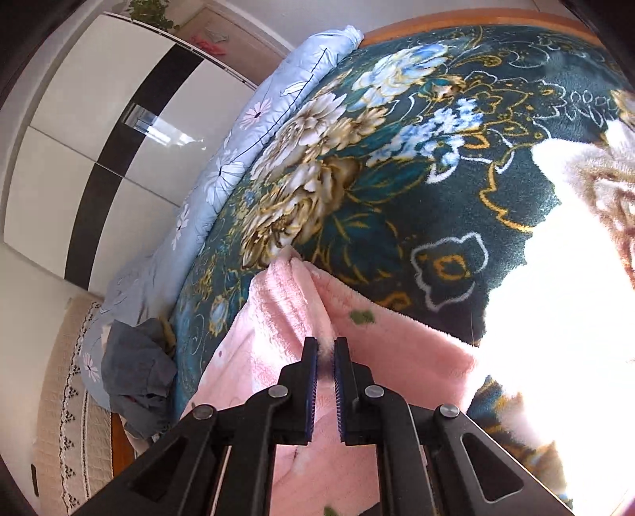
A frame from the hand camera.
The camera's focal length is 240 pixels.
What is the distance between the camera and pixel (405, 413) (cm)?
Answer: 6.5 centimeters
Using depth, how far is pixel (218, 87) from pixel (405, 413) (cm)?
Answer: 194.7 centimeters
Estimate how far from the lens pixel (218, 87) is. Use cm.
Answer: 119.5 centimeters
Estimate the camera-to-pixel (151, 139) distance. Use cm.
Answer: 117.4 centimeters
